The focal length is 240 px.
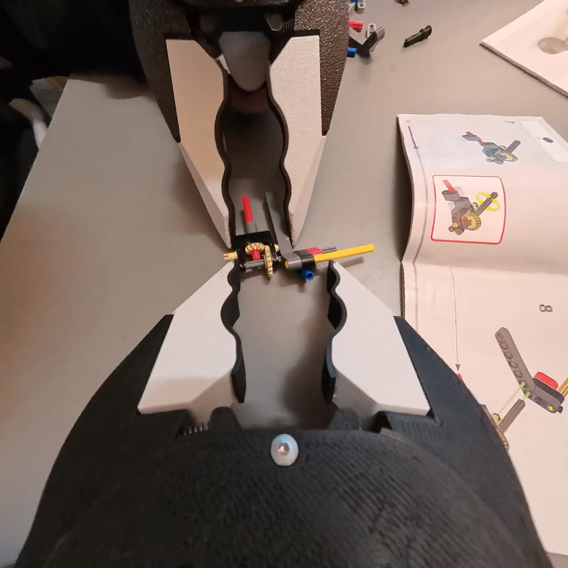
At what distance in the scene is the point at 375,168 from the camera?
0.18m

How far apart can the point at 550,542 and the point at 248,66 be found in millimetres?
281

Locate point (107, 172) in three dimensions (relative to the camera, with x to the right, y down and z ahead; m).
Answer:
(-0.145, -0.092, 0.197)

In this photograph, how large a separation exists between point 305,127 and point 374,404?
0.13 metres

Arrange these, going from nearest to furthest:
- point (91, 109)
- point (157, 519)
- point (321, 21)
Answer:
point (157, 519)
point (321, 21)
point (91, 109)

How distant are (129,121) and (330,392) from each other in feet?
0.89

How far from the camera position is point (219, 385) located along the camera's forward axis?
0.220 feet

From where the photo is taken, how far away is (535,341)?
0.13 metres

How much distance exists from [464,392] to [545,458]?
0.11 meters

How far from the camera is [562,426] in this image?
0.397ft

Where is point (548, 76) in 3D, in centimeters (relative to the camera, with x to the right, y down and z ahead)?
(20.8, -16.3, 18.7)

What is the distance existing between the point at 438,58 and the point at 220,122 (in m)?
0.21

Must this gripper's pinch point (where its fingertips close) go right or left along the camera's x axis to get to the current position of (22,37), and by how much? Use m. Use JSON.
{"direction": "left", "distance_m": 0.246}

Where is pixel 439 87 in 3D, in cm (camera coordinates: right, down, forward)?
(12.8, -16.1, 19.6)

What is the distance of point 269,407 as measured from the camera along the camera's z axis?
0.446ft

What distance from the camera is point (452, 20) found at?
0.714 ft

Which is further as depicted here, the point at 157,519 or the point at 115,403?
the point at 115,403

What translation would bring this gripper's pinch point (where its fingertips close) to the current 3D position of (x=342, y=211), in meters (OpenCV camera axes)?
(0.041, -0.037, 0.017)

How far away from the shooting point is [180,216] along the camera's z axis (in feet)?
0.59

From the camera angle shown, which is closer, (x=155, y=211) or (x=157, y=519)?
(x=157, y=519)

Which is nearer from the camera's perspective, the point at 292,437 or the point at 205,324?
the point at 292,437

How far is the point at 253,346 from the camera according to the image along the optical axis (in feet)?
0.48

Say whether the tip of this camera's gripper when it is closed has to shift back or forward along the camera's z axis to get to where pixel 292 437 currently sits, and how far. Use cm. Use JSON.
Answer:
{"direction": "back", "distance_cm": 10.1}

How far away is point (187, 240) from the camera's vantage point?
0.566 ft

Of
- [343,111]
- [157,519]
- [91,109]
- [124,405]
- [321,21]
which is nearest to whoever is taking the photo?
[157,519]

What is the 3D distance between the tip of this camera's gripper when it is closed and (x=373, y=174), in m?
0.10

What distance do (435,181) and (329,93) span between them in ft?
0.27
